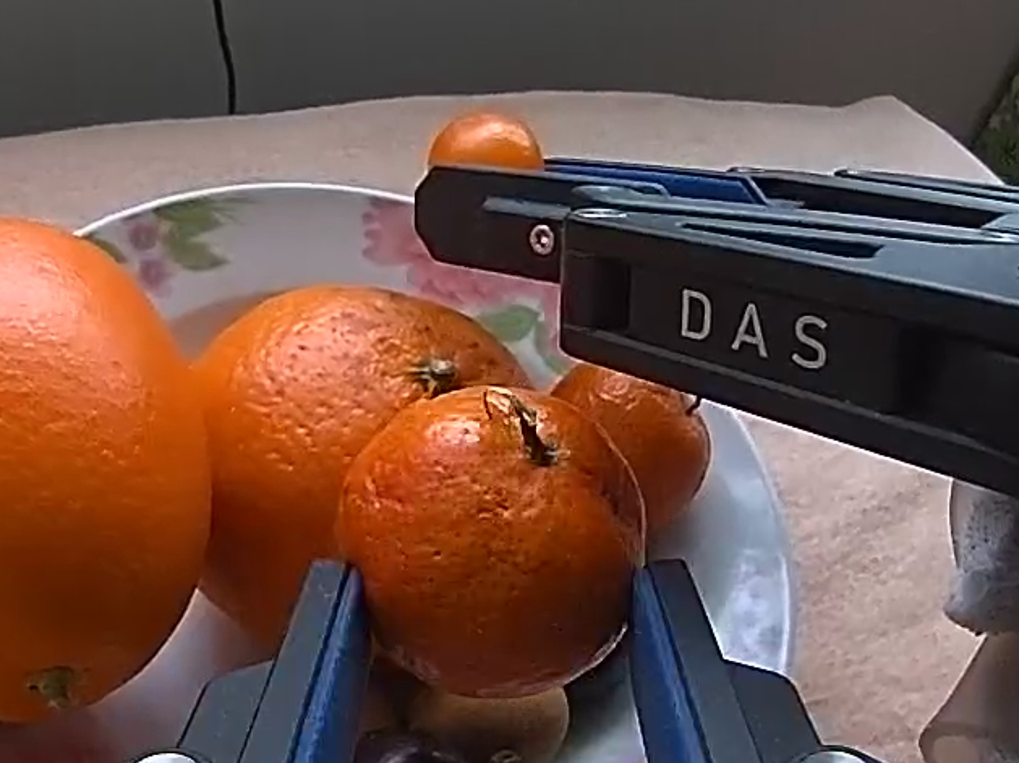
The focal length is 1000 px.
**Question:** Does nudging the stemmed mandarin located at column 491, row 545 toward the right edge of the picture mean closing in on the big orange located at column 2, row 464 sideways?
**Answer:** no

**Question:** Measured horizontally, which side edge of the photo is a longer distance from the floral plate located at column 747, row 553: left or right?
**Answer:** left

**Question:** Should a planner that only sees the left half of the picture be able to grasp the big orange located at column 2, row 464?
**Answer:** yes

